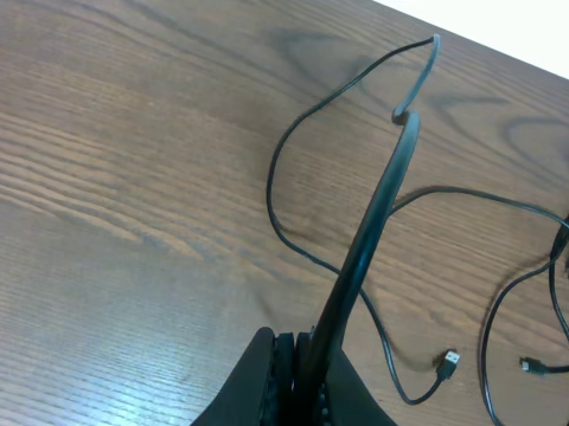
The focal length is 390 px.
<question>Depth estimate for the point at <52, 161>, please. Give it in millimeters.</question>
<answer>I'd estimate 367 mm.</answer>
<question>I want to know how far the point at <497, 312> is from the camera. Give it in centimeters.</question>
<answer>It's about 41.7 cm away.</answer>
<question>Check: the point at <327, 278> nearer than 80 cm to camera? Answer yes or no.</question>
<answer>Yes</answer>
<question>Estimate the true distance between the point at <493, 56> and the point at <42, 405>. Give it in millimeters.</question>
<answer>Estimated: 614 mm.</answer>
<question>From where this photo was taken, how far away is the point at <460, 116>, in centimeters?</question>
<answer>45.4 cm from the camera.</answer>
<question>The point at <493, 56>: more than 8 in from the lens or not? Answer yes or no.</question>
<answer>Yes</answer>
